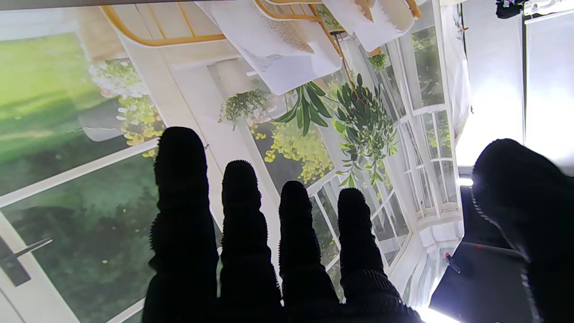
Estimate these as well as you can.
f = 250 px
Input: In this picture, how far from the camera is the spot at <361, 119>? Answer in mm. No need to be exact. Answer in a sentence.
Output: The spot at <361, 119> is at a depth of 718 mm.
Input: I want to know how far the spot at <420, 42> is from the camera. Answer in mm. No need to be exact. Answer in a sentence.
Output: The spot at <420, 42> sits 899 mm from the camera.
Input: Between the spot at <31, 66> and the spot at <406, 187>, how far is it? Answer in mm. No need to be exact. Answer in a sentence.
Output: The real-world distance between the spot at <406, 187> and the spot at <31, 66> is approximately 916 mm.
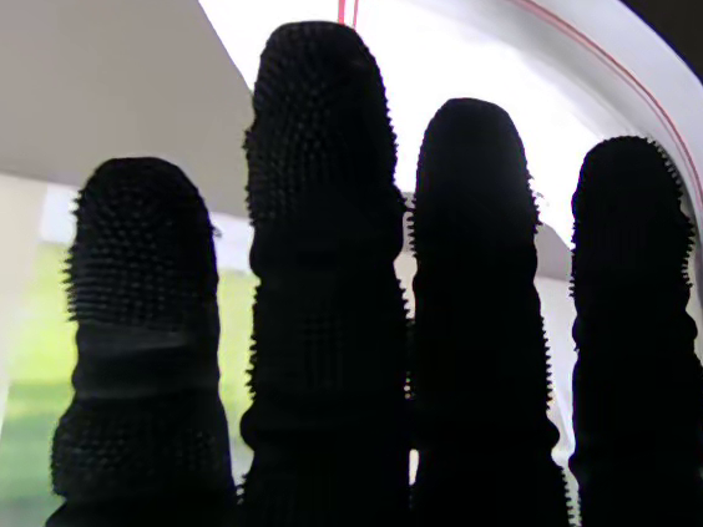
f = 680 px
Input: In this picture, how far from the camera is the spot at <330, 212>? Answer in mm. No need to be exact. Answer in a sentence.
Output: The spot at <330, 212> is at a depth of 90 mm.
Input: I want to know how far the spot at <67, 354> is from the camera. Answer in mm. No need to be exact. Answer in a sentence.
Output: The spot at <67, 354> sits 416 mm from the camera.
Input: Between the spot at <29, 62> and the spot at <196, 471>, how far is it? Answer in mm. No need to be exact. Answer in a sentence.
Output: The real-world distance between the spot at <196, 471> and the spot at <29, 62> is approximately 154 mm.
